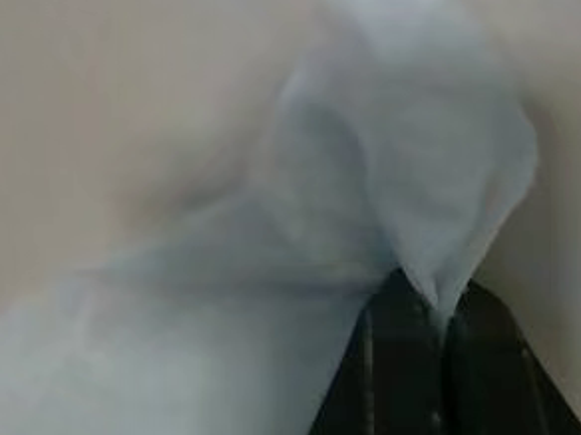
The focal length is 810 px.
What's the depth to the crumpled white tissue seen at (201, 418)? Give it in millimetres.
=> The camera is separated from the crumpled white tissue seen at (201, 418) by 101 millimetres.
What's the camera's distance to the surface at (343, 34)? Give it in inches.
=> The camera sees the surface at (343, 34) at a depth of 4.5 inches.
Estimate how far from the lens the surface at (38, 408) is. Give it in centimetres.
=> The estimated depth of the surface at (38, 408) from the camera is 10.3 centimetres.
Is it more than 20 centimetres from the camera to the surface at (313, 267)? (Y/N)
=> N
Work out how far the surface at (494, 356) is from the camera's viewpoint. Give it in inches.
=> In this image, the depth of the surface at (494, 356) is roughly 3.3 inches.
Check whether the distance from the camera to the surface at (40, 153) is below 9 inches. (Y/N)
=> Y
